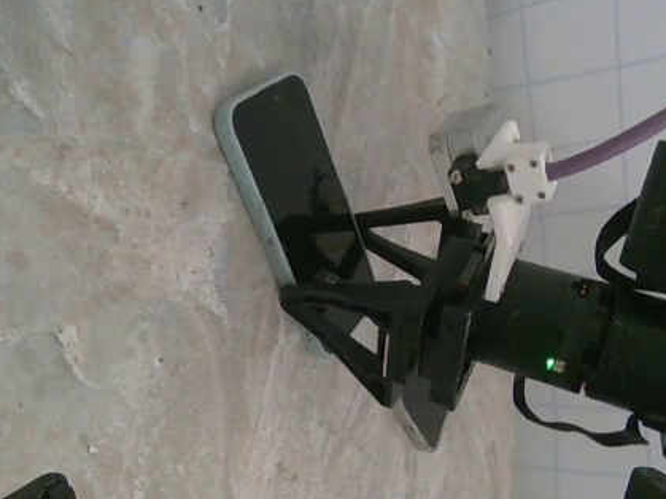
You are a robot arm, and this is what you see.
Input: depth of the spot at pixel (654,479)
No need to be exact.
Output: 84 millimeters.
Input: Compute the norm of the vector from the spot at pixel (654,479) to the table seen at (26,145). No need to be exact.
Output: 218 millimeters.
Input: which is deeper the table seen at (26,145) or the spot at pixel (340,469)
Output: The spot at pixel (340,469).
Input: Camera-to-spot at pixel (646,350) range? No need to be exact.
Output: 271 millimeters.
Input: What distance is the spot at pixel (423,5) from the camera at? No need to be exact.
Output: 525 millimeters.
